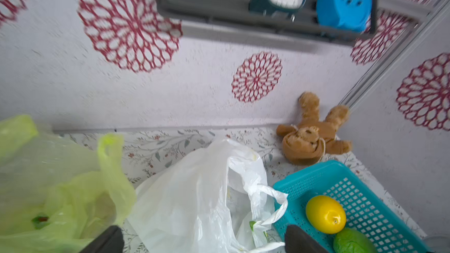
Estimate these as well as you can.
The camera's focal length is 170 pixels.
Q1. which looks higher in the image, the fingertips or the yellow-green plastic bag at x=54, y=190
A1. the yellow-green plastic bag at x=54, y=190

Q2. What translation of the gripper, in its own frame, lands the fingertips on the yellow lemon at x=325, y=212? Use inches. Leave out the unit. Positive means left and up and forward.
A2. (-11.0, -9.7, 8.9)

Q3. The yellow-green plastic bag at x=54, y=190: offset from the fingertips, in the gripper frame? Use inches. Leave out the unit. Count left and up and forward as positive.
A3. (9.8, -4.4, 5.9)

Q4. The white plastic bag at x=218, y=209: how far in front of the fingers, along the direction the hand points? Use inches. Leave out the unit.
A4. 4.8

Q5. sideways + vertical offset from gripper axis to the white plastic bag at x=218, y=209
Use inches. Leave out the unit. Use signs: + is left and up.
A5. (-0.6, -4.7)

